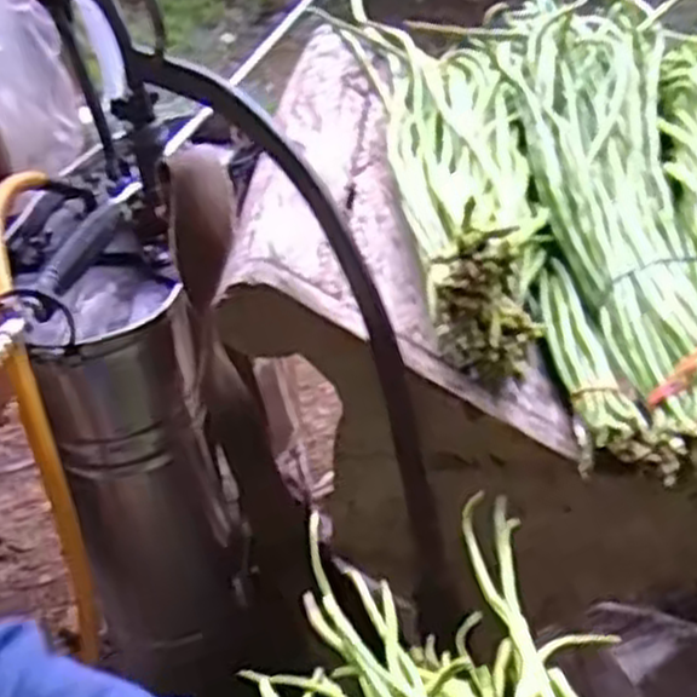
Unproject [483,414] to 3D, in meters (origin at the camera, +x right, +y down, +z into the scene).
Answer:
(0.081, 0.040, 0.583)

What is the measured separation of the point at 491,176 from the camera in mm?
694

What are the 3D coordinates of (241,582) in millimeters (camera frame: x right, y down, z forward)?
(-117, 255, 1049)

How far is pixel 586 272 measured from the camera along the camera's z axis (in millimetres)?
699

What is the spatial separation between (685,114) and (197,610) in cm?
70.4

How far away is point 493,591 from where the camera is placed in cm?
52.6

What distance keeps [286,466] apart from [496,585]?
47.6 centimetres

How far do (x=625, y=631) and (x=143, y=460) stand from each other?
474mm

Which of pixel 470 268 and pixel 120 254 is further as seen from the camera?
pixel 120 254

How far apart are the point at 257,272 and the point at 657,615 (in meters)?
0.55

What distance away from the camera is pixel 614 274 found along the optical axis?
2.210 feet

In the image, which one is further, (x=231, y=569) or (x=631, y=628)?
(x=231, y=569)

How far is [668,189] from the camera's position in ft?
2.41

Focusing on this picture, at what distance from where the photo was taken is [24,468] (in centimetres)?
113.9

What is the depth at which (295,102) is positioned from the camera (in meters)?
0.79

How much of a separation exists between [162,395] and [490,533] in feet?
0.86

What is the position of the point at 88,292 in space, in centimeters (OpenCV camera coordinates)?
(-19.6, -4.3, 71.7)

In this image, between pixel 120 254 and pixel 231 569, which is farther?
pixel 231 569

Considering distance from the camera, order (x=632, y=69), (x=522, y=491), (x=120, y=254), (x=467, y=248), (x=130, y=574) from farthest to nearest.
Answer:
(x=130, y=574) > (x=632, y=69) > (x=120, y=254) > (x=522, y=491) > (x=467, y=248)

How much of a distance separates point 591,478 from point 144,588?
587 mm

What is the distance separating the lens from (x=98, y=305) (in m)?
0.73

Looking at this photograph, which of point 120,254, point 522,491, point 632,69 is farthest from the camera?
point 632,69

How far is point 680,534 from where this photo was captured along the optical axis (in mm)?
638
